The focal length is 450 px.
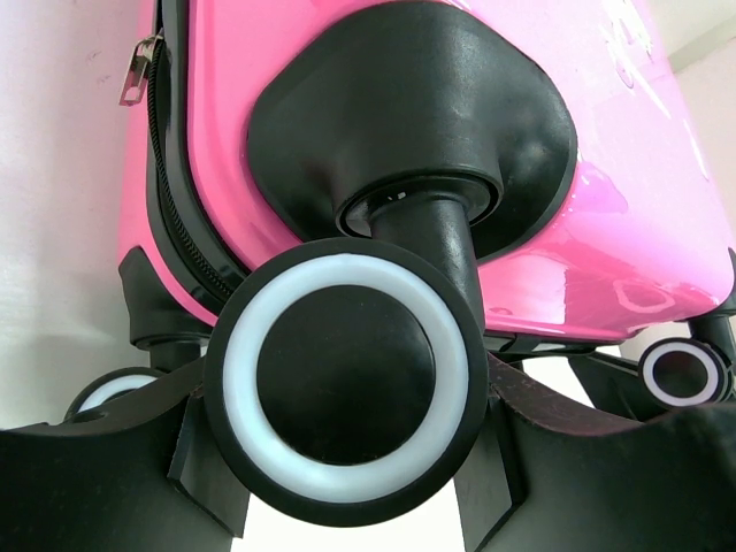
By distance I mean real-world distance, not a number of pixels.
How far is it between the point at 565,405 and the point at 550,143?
0.260 ft

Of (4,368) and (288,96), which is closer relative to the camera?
(288,96)

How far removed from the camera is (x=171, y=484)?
0.298 ft

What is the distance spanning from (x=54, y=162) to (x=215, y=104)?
0.188m

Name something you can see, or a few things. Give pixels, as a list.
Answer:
- white ring (345,385)

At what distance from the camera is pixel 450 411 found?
0.295 feet

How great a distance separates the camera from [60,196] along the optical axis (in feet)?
0.804

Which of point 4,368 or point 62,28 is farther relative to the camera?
point 62,28

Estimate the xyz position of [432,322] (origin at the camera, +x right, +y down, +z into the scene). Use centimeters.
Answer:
(1.3, 0.8, 9.3)

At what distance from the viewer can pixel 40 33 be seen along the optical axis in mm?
264

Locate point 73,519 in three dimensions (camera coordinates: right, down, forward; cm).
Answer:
(-4.5, 3.6, 6.7)

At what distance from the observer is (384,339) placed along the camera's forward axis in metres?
0.092

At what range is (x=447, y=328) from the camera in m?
0.092

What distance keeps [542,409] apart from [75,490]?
85 mm

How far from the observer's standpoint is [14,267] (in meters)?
0.222

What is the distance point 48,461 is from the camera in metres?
0.065

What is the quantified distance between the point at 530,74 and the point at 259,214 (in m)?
0.085

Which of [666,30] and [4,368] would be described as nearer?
[4,368]
